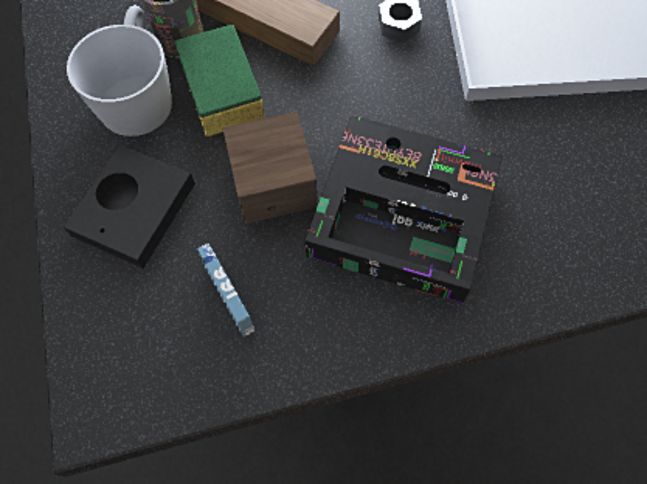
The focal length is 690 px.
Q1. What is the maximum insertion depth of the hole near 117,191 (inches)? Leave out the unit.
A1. 0.8

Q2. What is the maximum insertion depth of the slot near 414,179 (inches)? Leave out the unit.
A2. 0.6

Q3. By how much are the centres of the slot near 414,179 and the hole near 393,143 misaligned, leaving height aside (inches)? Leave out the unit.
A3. 1.5

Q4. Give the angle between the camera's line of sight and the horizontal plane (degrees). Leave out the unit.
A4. 68

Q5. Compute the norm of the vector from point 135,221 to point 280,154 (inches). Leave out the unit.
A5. 5.2

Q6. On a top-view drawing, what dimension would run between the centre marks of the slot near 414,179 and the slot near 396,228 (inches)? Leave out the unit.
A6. 1.9

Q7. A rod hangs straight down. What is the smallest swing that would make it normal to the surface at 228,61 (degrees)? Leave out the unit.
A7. 0

